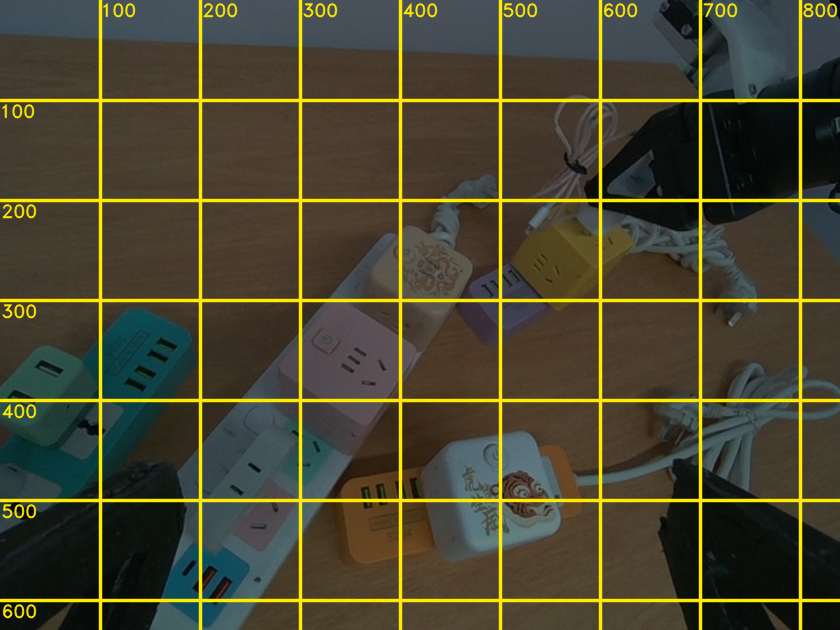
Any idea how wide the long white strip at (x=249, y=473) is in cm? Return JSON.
{"result_cm": 1.8}
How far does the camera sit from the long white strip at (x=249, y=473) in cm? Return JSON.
{"result_cm": 24.4}
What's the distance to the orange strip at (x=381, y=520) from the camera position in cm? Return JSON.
{"result_cm": 30.2}
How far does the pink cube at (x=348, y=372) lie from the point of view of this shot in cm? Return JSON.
{"result_cm": 28.2}
